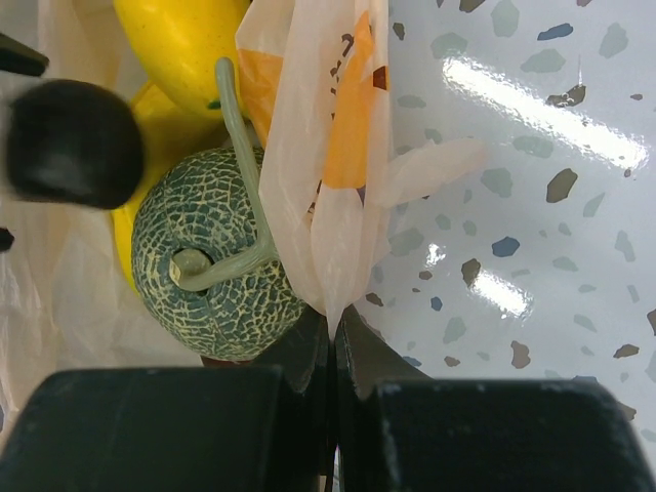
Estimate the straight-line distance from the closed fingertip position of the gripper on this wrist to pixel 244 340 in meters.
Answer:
0.06

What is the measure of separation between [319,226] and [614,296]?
207mm

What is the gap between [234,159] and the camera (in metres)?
0.19

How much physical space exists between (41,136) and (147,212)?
0.05m

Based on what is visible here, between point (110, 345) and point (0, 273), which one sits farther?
point (110, 345)

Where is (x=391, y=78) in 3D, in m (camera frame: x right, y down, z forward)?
(0.033, -0.104, 0.241)

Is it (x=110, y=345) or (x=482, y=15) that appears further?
(x=110, y=345)

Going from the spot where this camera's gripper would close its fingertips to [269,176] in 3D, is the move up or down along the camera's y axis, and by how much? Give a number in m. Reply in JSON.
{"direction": "up", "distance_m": 0.040}

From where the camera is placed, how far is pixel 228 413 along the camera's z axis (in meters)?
0.03

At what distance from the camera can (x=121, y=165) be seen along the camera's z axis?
7.00 inches

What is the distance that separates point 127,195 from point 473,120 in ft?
0.62

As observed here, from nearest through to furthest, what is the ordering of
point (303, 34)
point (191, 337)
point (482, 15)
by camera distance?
point (303, 34)
point (191, 337)
point (482, 15)

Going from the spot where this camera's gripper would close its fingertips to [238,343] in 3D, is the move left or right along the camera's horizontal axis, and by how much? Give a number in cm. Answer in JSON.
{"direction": "left", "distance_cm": 4.5}

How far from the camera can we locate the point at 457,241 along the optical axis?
254mm

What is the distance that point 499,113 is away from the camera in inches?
8.96

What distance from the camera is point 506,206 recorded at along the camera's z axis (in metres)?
0.24

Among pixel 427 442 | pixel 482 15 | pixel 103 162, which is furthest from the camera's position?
pixel 482 15

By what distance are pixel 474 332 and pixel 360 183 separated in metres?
0.19

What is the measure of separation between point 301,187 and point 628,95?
0.20m

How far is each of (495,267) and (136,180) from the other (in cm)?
20.7

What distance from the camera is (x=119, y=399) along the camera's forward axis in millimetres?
33

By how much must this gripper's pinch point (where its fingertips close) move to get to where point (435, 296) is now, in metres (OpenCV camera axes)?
(0.067, 0.012, 0.118)

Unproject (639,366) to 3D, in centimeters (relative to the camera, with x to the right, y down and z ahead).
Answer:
(18.1, 6.8, 23.9)

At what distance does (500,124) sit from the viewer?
229 millimetres

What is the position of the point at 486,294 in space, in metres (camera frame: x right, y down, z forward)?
(0.096, 0.027, 0.257)

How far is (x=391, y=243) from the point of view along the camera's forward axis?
26.8 centimetres

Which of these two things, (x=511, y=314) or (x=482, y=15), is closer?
(x=482, y=15)
